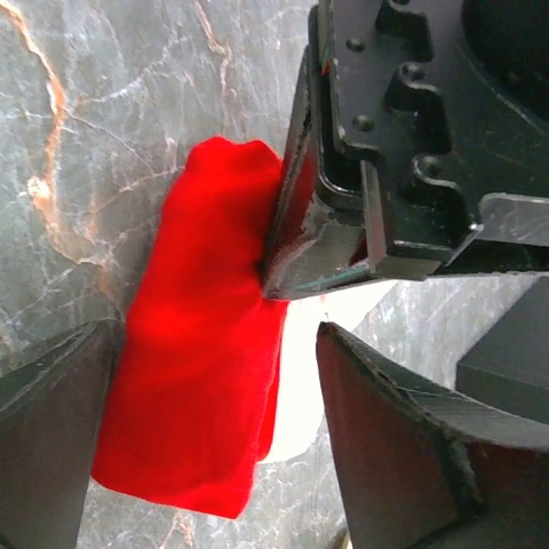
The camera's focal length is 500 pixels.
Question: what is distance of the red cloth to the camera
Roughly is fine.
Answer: Approx. 15 cm

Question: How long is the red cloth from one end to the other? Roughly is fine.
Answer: Approx. 11 cm

